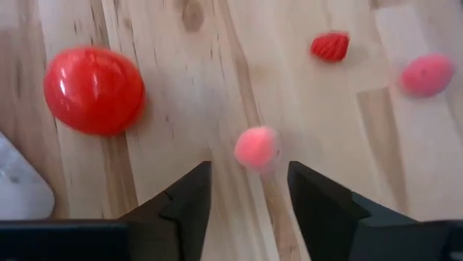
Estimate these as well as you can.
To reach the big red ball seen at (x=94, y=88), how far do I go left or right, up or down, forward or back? 88 mm left, 34 mm up and 35 mm forward in the gripper frame.
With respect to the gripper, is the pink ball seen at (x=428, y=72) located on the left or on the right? Right, as far as I can tell.
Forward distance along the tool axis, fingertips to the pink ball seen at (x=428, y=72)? 87 mm or so.
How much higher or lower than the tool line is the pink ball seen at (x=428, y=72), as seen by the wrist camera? Go 38 mm up.
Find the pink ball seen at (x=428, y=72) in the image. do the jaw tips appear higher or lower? The jaw tips are lower in the image.
